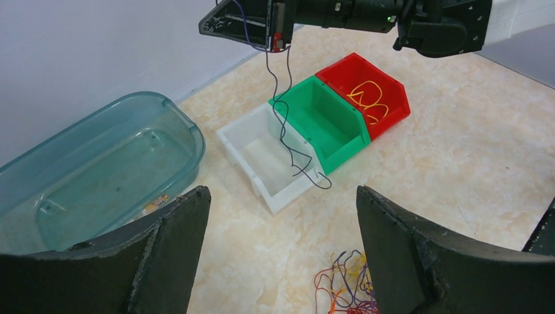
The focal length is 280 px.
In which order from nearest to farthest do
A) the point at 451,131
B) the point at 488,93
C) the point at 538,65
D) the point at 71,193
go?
the point at 71,193, the point at 451,131, the point at 488,93, the point at 538,65

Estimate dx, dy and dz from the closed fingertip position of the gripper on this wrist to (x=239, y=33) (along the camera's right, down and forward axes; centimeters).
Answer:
(-4.7, -15.5, 15.8)

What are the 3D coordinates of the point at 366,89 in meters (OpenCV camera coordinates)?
(0.190, -0.152, 0.634)

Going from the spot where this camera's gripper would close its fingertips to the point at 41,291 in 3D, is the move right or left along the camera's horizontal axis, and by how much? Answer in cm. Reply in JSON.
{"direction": "left", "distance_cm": 4.3}

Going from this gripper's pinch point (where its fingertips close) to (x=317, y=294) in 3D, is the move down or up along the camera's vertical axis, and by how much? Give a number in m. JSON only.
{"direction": "down", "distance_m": 0.198}

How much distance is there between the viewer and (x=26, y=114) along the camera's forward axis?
49.8 centimetres

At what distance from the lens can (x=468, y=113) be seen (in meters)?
0.626

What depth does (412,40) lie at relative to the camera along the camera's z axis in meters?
0.280

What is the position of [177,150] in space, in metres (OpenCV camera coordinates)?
(-0.225, -0.013, 0.605)

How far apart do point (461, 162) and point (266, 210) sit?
1.305ft

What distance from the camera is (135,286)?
75mm

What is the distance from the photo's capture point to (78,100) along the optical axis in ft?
1.792

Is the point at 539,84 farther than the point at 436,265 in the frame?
Yes

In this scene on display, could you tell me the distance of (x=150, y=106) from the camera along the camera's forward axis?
0.591 metres

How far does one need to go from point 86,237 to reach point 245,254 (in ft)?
0.972

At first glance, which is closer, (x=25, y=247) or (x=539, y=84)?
(x=25, y=247)

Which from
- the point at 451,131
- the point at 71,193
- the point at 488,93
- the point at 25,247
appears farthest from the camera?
the point at 488,93

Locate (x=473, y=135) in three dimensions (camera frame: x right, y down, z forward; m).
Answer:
(0.406, -0.047, 0.594)

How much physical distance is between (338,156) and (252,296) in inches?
11.20

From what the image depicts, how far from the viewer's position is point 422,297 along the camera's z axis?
79mm

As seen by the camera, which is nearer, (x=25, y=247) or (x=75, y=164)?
(x=25, y=247)

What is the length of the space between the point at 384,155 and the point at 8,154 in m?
0.717

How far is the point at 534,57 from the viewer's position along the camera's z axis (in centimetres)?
70.1

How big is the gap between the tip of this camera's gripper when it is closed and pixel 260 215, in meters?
0.383

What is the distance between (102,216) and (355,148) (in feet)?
1.639

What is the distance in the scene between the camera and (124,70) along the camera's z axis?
57.4 cm
